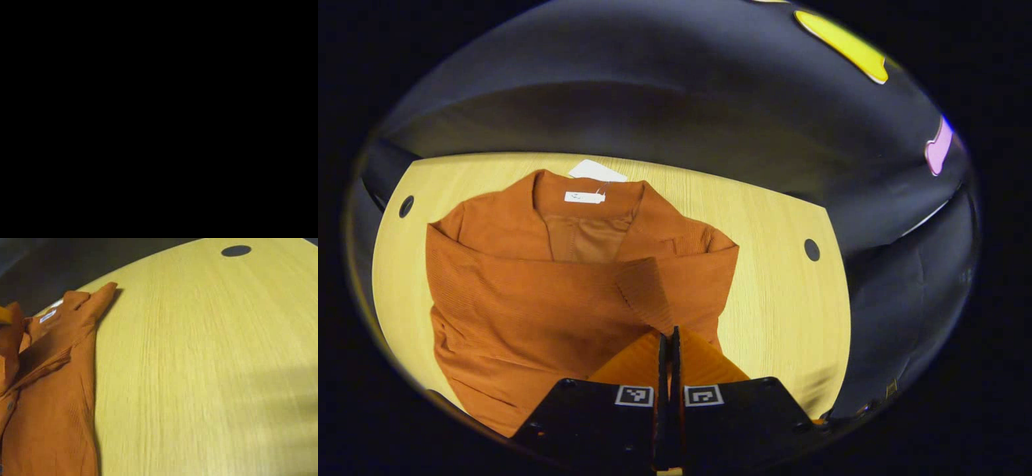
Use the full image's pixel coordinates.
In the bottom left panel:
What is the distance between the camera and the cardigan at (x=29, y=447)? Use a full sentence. The z-distance from the camera to the cardigan at (x=29, y=447) is 11.2in.
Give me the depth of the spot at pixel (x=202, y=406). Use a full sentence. The spot at pixel (x=202, y=406) sits 8.4in from the camera.
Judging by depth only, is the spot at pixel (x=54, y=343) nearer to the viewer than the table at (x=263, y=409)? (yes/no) no
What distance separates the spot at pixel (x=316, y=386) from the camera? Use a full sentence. In camera coordinates, the spot at pixel (x=316, y=386) has a depth of 6.9in.
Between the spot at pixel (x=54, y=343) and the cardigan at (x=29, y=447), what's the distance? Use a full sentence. Going straight from the spot at pixel (x=54, y=343) to the cardigan at (x=29, y=447) covers 8.5in.
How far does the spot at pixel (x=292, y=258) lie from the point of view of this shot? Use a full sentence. The spot at pixel (x=292, y=258) lies at roughly 12.6in from the camera.
